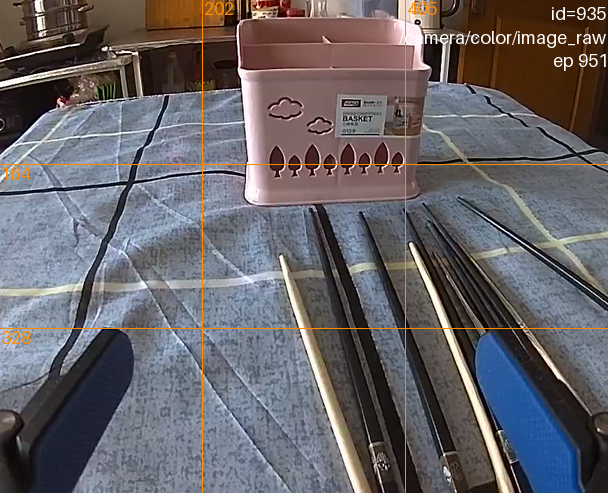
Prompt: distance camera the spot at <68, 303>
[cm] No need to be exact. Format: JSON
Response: {"answer_cm": 24}

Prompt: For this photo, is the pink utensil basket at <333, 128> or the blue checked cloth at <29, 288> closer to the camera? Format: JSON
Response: {"answer": "blue checked cloth"}

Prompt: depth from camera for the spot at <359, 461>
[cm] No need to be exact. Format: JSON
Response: {"answer_cm": 16}

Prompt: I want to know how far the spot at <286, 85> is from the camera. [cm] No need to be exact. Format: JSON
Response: {"answer_cm": 29}

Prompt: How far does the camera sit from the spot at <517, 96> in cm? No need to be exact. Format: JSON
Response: {"answer_cm": 150}

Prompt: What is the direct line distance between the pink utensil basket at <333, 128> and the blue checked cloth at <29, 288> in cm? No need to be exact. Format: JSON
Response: {"answer_cm": 25}

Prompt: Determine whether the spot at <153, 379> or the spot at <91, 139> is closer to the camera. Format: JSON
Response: {"answer": "spot at <153, 379>"}

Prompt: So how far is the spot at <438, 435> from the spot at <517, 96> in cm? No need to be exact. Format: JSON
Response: {"answer_cm": 170}

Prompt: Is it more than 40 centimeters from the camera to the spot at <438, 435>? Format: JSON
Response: {"answer": false}

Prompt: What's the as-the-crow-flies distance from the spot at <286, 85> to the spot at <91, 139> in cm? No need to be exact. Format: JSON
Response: {"answer_cm": 31}

